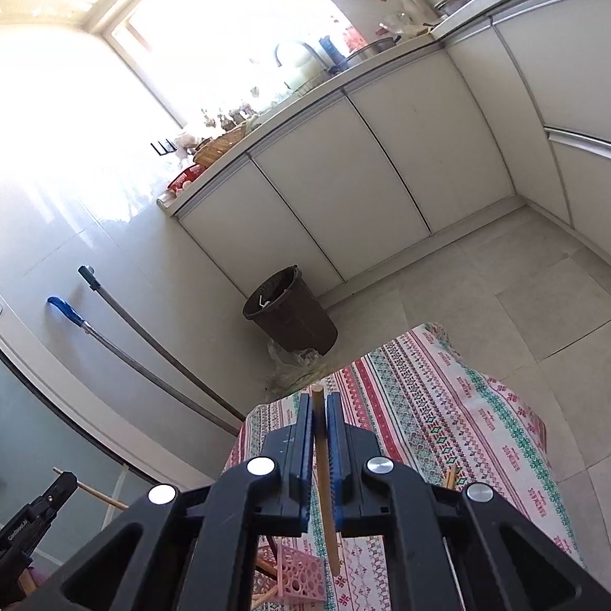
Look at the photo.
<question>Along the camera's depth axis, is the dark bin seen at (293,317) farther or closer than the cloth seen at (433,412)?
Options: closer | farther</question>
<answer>farther</answer>
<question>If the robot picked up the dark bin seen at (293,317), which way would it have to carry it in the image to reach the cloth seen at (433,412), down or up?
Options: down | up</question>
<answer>down</answer>
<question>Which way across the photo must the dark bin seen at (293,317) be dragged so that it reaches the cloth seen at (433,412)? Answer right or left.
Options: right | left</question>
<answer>right</answer>
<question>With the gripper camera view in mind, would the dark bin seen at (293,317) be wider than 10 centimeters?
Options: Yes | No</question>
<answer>Yes</answer>
